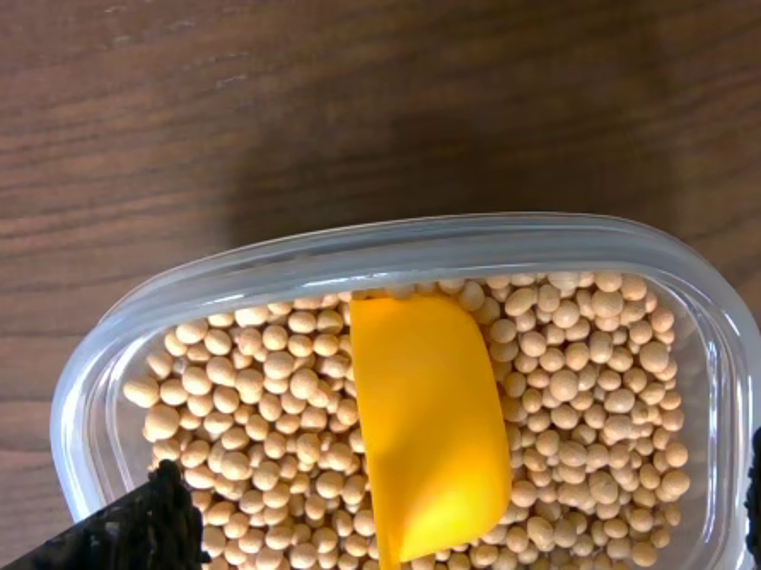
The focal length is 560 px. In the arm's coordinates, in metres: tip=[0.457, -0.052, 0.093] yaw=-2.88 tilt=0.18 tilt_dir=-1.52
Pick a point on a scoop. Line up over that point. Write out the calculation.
Scoop: pixel (427, 389)
Where the gripper would land: (448, 412)
Error right in the picture: about -0.005 m
Error up in the picture: about 0.005 m
Picture right, in the arm's axes = (cos(yaw), sin(yaw)) = (cos(-2.88), sin(-2.88)) = (-0.966, -0.259)
Picture up, in the arm's axes = (-sin(yaw), cos(yaw)) = (0.259, -0.966)
Move = error right * picture right + error up * picture up = -0.005 * (-0.966, -0.259) + 0.005 * (0.259, -0.966) = (0.006, -0.004) m
New position = tip + move = (0.457, -0.052) + (0.006, -0.004) = (0.463, -0.056) m
Length of the move = sqrt(0.006^2 + (-0.004)^2) = 0.007 m
Lined up already (within 0.02 m)? 0.007 < 0.02, so yes
